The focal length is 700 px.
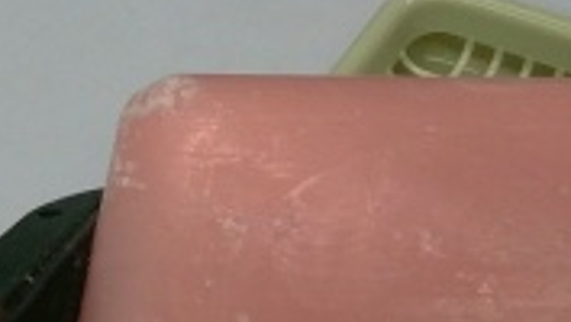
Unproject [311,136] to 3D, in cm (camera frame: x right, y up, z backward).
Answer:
(0.3, 0.3, -8.1)

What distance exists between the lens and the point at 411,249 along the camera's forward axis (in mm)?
73

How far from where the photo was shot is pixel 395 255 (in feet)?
0.238

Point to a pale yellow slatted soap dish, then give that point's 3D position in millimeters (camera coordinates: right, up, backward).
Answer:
[569,59], at (84, 30, -201)

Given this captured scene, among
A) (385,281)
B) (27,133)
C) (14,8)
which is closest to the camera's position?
(385,281)

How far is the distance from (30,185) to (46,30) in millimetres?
75

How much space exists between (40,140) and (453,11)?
146 mm

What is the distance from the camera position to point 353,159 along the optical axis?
7.9 centimetres

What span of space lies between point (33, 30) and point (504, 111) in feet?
0.801

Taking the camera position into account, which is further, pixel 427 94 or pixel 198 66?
pixel 198 66

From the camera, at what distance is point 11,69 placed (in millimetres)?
276

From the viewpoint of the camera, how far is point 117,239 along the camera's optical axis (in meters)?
0.077

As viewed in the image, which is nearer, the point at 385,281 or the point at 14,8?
the point at 385,281

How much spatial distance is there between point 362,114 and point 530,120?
20 millimetres

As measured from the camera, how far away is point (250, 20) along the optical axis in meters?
0.270

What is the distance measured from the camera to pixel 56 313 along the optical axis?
0.075 meters

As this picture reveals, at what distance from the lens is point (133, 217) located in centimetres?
7.8

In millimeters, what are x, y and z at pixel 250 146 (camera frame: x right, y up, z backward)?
(-4, 2, -81)
